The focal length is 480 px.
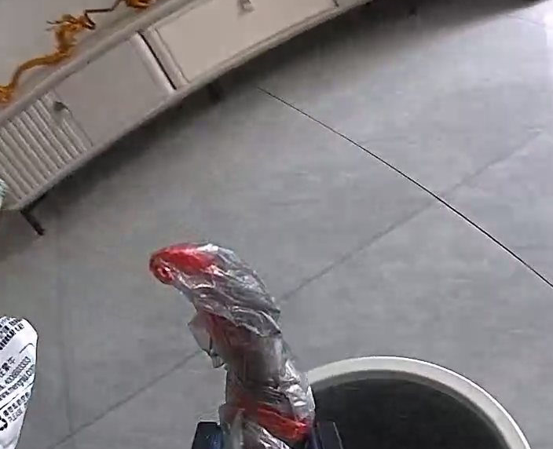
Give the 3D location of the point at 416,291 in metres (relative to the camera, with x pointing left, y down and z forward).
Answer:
(-0.220, 0.101, 0.732)

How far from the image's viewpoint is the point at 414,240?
2.671 feet

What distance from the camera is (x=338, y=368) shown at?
364 mm

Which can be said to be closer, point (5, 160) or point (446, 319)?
point (446, 319)

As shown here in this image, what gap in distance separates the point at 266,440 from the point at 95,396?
33.22 inches

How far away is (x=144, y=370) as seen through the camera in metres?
0.832

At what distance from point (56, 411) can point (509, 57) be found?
141.2 centimetres

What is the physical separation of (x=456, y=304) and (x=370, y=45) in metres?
1.096

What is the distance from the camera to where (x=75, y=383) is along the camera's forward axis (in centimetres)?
88.1

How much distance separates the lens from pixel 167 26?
1.348 m

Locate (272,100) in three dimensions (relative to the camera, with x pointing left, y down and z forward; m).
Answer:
(0.009, -0.381, 1.451)

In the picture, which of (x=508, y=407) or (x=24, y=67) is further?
(x=24, y=67)

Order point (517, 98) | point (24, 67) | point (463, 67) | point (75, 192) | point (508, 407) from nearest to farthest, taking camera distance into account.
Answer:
1. point (508, 407)
2. point (517, 98)
3. point (463, 67)
4. point (24, 67)
5. point (75, 192)

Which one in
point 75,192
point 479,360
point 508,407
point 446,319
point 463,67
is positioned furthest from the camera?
point 75,192

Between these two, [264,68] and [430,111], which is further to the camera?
[264,68]

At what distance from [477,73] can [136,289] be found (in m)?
1.010

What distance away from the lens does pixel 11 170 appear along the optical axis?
4.374 feet

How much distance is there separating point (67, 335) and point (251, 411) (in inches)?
40.54

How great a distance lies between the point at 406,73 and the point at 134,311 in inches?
37.44

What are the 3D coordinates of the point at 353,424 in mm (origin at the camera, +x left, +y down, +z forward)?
(-67, 169, 384)

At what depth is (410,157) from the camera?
992 mm

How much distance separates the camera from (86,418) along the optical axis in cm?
79.7

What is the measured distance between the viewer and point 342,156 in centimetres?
108.6
